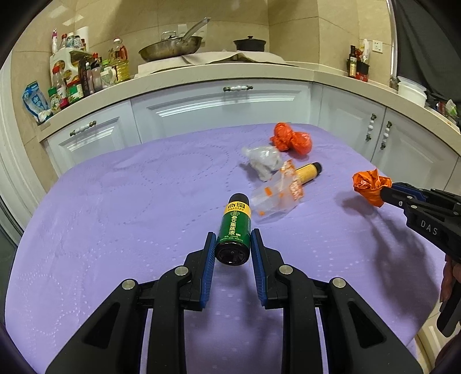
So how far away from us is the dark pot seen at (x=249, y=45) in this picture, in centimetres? about 68.6 cm
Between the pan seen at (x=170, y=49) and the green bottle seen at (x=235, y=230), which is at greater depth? the pan
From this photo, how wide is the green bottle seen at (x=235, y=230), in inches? about 0.9 in
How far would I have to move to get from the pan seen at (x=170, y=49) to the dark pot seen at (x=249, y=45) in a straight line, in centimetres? about 42.2 cm
